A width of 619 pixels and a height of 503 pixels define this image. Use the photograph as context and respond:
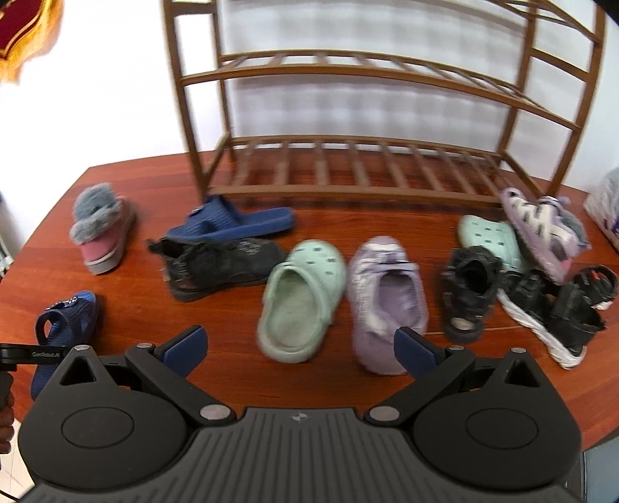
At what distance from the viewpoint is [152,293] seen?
0.38m

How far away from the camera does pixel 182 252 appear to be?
0.32 metres

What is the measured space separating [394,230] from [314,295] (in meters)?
0.22

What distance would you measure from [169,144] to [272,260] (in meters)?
0.51

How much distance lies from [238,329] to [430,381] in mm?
299

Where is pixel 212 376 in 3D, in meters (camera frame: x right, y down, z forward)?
(-0.101, 0.133, 0.297)

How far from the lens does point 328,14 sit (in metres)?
0.41

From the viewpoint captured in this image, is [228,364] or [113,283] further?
[113,283]

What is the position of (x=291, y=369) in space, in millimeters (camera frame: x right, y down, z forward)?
(-10, 123, 305)

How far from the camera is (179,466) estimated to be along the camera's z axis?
37mm

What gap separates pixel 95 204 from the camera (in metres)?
0.38

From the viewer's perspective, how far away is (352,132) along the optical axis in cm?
61.5

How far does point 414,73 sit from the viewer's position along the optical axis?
0.29 meters

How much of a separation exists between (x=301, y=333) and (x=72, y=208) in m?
0.65

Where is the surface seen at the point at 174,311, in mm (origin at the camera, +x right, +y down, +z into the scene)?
(-170, 70, 356)

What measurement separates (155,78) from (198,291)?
1.785ft

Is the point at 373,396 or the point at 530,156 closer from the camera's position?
the point at 373,396

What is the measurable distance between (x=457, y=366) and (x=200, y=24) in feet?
2.27

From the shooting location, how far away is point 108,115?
1.897 ft

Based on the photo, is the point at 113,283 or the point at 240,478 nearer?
the point at 240,478

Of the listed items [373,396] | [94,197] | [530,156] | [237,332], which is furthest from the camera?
[530,156]

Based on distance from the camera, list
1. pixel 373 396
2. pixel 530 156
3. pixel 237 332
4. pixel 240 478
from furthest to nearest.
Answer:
pixel 530 156, pixel 237 332, pixel 373 396, pixel 240 478

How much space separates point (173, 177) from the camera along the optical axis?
1.934 ft
